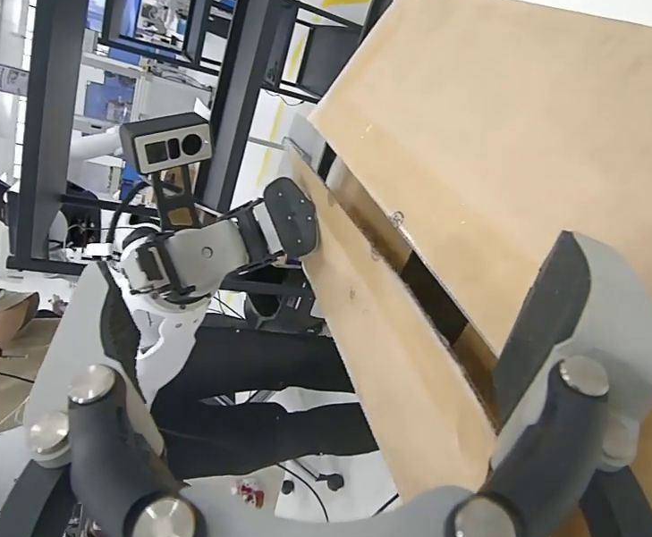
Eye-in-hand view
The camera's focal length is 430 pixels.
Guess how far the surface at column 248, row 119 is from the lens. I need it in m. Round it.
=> 0.75 metres.
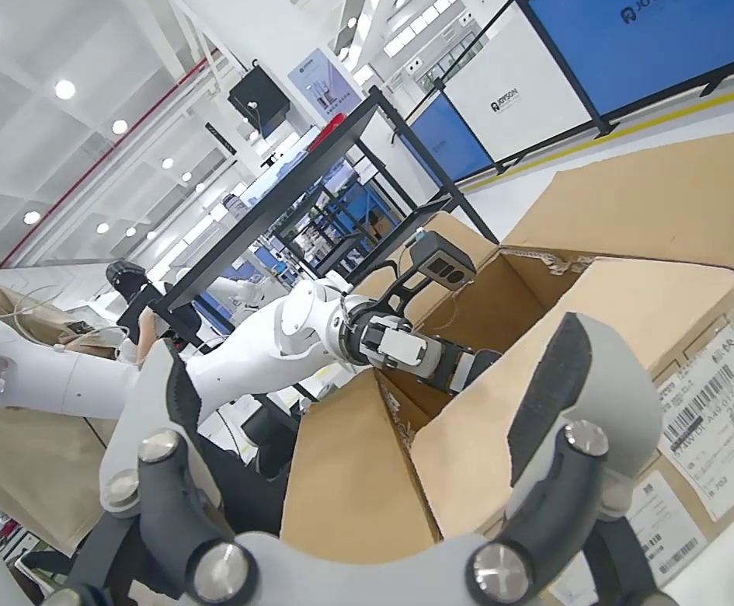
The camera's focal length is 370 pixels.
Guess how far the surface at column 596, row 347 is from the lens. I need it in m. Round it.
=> 0.08 metres.
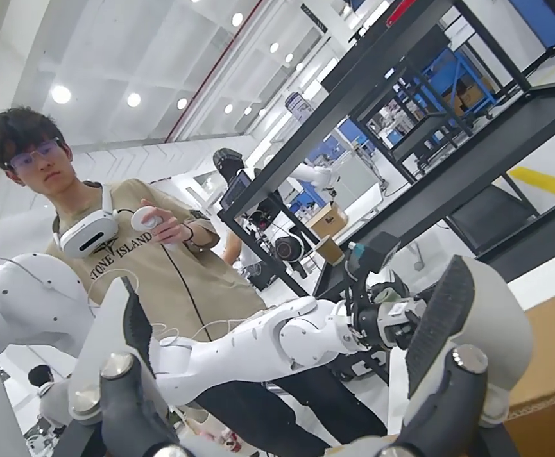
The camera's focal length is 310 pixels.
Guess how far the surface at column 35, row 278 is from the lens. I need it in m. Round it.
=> 0.44 metres.
